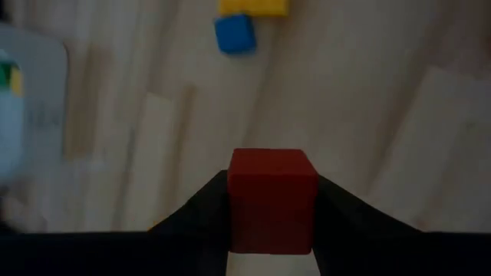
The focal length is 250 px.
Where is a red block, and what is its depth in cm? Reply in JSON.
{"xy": [273, 197], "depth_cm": 8.1}
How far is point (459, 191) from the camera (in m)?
0.22
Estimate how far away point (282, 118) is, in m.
0.26
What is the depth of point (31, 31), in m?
0.34
